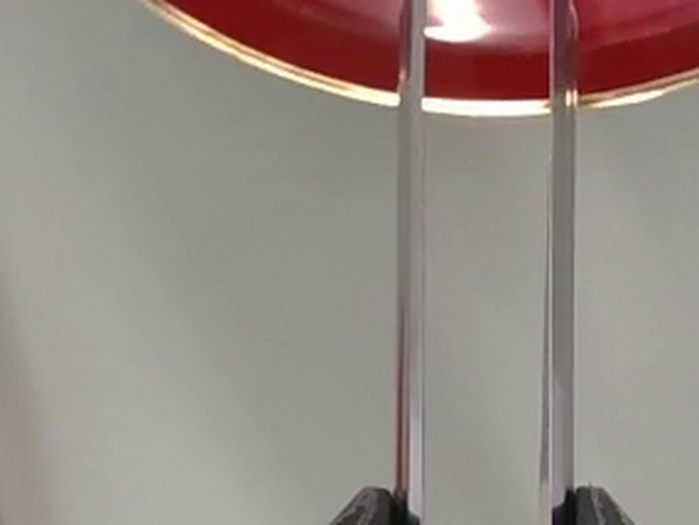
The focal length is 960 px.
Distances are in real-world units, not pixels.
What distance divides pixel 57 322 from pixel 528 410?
15.1cm

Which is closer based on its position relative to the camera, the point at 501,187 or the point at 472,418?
the point at 501,187

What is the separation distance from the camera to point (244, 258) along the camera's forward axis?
29.4cm

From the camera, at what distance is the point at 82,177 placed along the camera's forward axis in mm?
301

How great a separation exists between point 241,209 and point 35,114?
64 mm

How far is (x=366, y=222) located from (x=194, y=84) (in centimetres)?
5.9

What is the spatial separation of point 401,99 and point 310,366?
0.096 m

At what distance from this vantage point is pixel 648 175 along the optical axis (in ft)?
0.827

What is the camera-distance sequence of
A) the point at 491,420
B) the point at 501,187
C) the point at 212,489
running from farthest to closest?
1. the point at 212,489
2. the point at 491,420
3. the point at 501,187

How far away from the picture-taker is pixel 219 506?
1.079ft

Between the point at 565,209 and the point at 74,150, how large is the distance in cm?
14.3

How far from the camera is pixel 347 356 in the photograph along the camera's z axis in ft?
0.971

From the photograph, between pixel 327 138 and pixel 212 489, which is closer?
pixel 327 138

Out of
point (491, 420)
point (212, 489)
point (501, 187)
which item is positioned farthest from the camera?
point (212, 489)

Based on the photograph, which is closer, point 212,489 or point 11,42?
point 11,42

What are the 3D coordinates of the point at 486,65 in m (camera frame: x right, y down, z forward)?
(0.035, -0.049, 0.242)

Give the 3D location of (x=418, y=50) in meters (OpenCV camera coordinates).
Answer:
(0.018, -0.052, 0.244)

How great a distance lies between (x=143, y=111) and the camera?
0.945 ft

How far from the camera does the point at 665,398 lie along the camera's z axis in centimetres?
27.0

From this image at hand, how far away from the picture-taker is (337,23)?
256 millimetres

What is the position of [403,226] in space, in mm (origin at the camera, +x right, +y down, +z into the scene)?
(16, -10, 273)

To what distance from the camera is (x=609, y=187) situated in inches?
10.07

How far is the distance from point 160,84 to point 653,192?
13.9 cm
